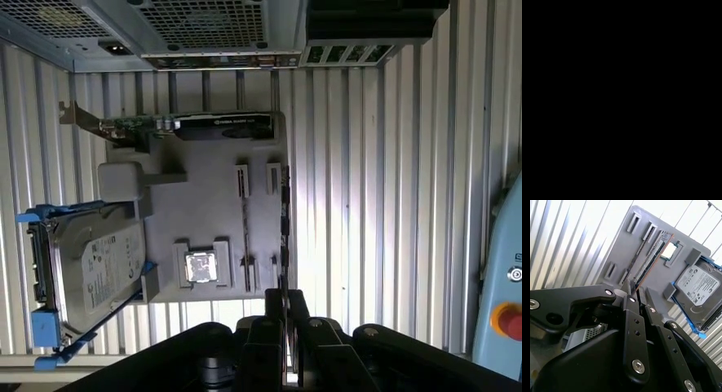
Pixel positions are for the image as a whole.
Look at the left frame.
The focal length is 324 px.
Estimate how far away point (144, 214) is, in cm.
34.7
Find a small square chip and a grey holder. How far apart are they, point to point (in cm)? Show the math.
Small square chip: pixel (202, 266), depth ~ 36.6 cm
Grey holder: pixel (197, 205), depth ~ 37.0 cm
Gap across the image ~ 7.0 cm
Depth gap = 37.0 - 36.6 = 0.4 cm
Distance = sqrt(gap across the image**2 + depth gap**2) = sqrt(7.0**2 + 0.4**2) = 7.0 cm
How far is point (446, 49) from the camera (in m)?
0.353
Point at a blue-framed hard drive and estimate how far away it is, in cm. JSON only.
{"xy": [91, 270], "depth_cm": 26.9}
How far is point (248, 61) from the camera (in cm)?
33.1
